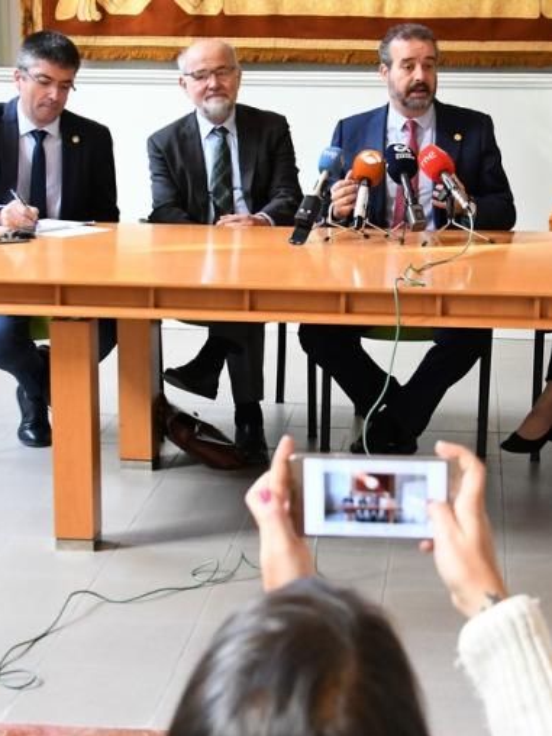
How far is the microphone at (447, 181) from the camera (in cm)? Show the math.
Edge pixels: (419, 151), (474, 207)
Actual size across the view ~ 21.0 cm
Apparent size = sqrt((474 - 419)**2 + (207 - 151)**2) = 78 px
Focal length ~ 1480 px
Depth = focal length * actual size / apparent size = 1480 * 21.0 / 78 = 398.5 cm
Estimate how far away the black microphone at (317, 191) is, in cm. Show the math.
Edge pixels: (337, 147), (297, 244)
Actual size across the view ~ 28.1 cm
Apparent size = sqrt((337 - 297)**2 + (244 - 147)**2) = 105 px
Depth = focal length * actual size / apparent size = 1480 * 28.1 / 105 = 396.1 cm
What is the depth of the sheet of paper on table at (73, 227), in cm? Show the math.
Edge pixels: (36, 227), (104, 230)
Actual size across the view ~ 19.3 cm
Apparent size = sqrt((104 - 36)**2 + (230 - 227)**2) = 68 px
Depth = focal length * actual size / apparent size = 1480 * 19.3 / 68 = 420.1 cm
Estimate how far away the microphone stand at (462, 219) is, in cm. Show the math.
Edge pixels: (435, 188), (493, 242)
Actual size across the view ~ 22.9 cm
Apparent size = sqrt((493 - 435)**2 + (242 - 188)**2) = 79 px
Depth = focal length * actual size / apparent size = 1480 * 22.9 / 79 = 429.0 cm
